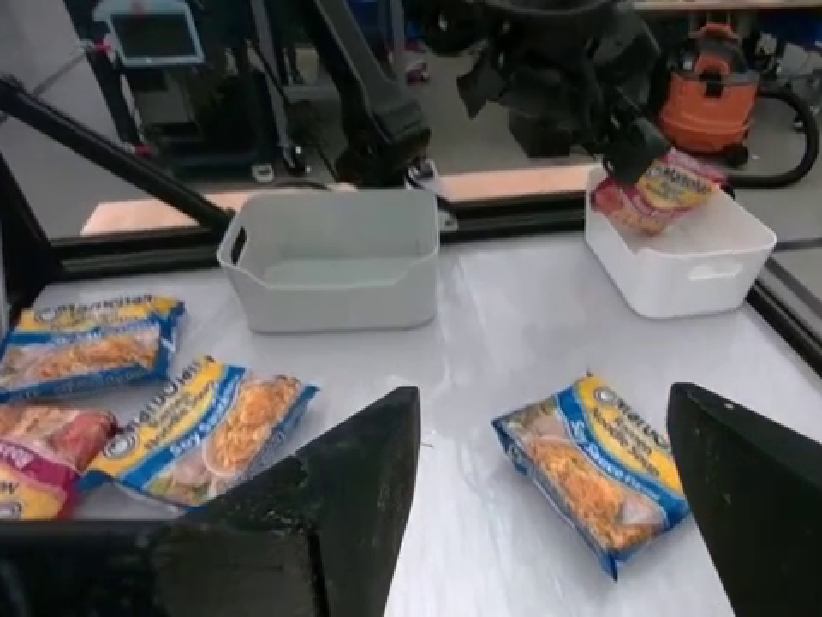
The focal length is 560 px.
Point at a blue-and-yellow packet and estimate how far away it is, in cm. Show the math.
Location: (598, 467)
Endpoints: (545, 400), (660, 532)
Size in the image = sqrt((660 - 545)**2 + (532 - 400)**2) = 175 px
Physical size ~ 12.0 cm
Distance = focal length * physical size / size in the image = 560 * 12.0 / 175 = 38.4 cm
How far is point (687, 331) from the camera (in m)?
0.539
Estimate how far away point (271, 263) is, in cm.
58.6
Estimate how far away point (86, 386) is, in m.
0.429
